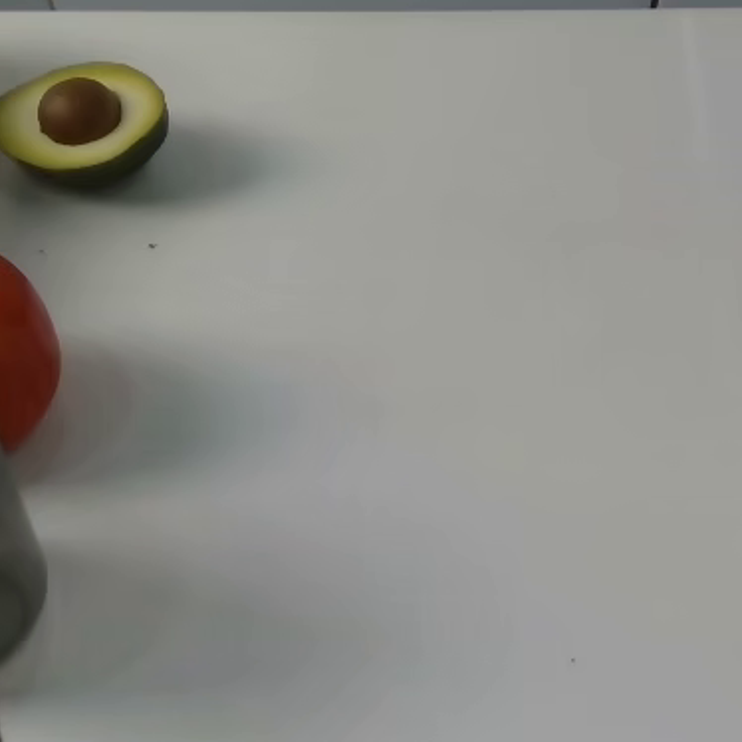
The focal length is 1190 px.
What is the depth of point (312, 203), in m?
0.558
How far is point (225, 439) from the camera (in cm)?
46.7
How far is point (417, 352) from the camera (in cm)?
49.4
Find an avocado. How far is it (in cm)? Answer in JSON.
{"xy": [82, 125], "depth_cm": 54.1}
